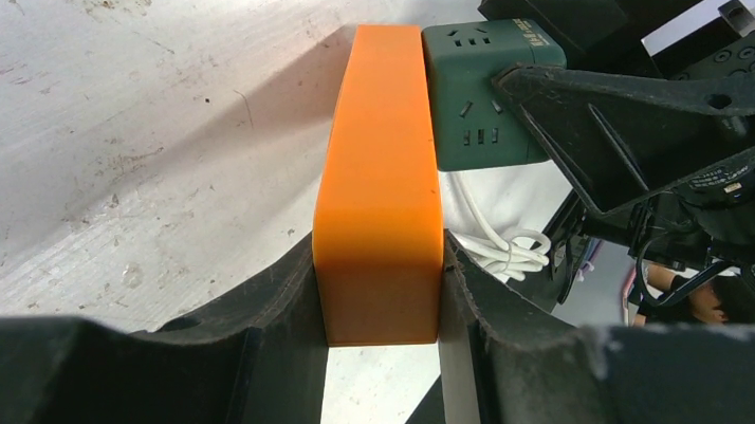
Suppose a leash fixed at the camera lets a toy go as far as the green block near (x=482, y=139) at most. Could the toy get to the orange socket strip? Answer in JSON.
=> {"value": "yes"}
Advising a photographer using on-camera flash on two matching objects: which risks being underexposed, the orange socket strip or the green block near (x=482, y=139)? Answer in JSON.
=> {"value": "the green block"}
